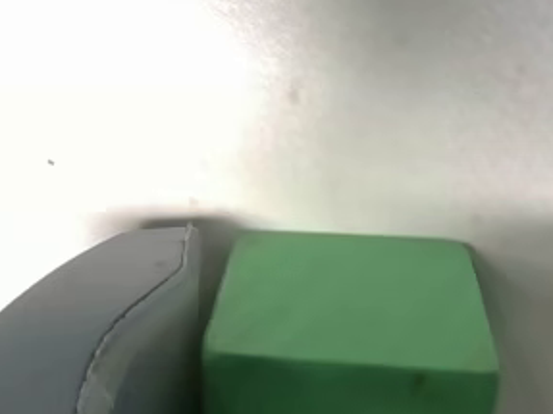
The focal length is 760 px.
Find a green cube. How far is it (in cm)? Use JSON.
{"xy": [355, 361], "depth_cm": 10.3}
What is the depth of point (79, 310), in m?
0.099
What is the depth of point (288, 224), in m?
0.135
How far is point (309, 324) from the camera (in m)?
0.111
